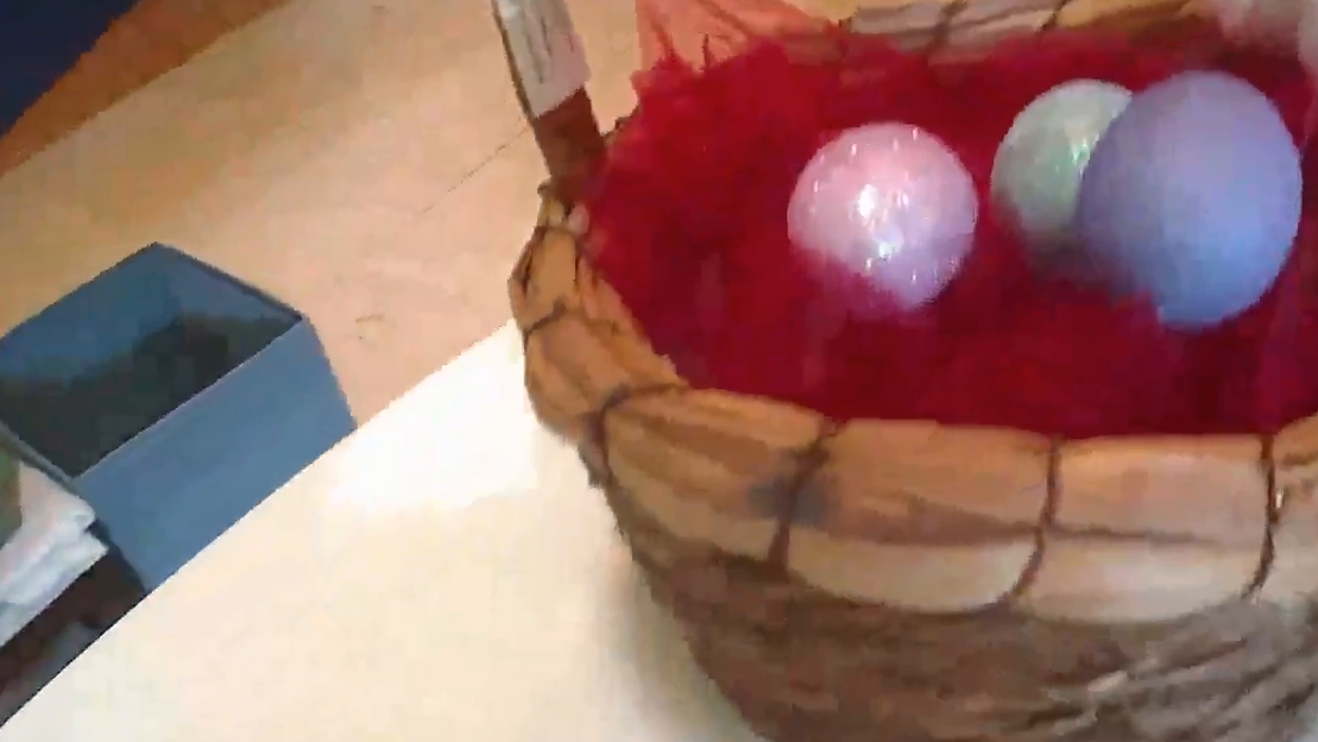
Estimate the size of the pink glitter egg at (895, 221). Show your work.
Actual size ≈ 3.8 cm
Edges: (811, 160), (959, 268)
Apparent size = √((959 - 811)² + (268 - 160)²) = 183 px
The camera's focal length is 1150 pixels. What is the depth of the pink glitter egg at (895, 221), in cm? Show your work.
Distance = focal length · actual size / apparent size = 1150 · 3.8 / 183 = 23.9 cm
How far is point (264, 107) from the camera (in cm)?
262.1
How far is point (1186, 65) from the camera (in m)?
0.282
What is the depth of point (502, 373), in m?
0.440
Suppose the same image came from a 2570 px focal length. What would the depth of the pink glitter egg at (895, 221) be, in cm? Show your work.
Distance = focal length · actual size / apparent size = 2570 · 3.8 / 183 = 53.4 cm
